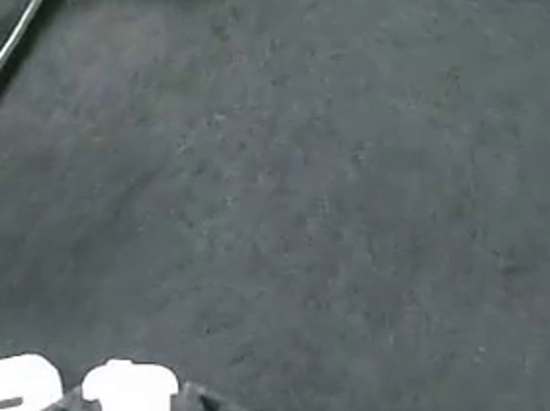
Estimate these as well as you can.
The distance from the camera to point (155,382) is 135 mm.
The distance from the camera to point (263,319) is 196 mm.
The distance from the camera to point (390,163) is 213 mm.
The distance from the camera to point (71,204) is 197 mm.
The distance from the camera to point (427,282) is 206 mm.
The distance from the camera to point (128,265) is 195 mm.
